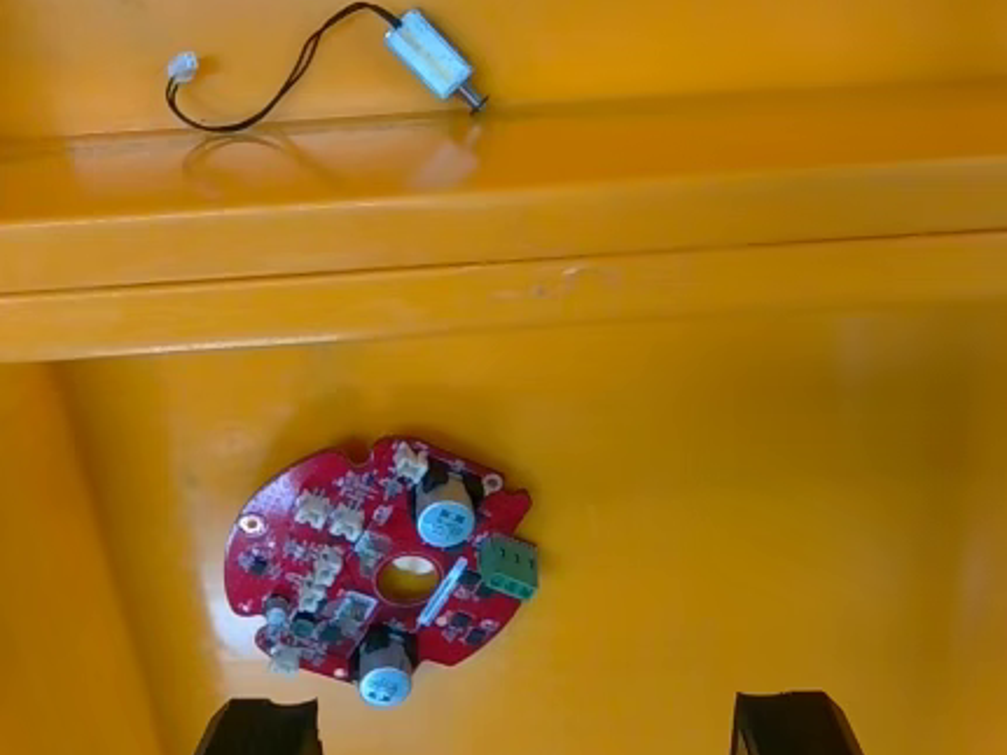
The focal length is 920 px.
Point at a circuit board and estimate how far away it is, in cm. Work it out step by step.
Position in the image: (382, 566)
Edge pixels: (258, 648), (504, 474)
Size in pixels = √((504 − 258)² + (648 − 474)²) = 301 px
True size ≈ 9.5 cm
Depth = focal length × true size / size in pixels = 920 × 9.5 / 301 = 29.0 cm
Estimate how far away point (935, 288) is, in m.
0.187
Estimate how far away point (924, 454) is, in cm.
27.5
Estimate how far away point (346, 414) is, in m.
0.266
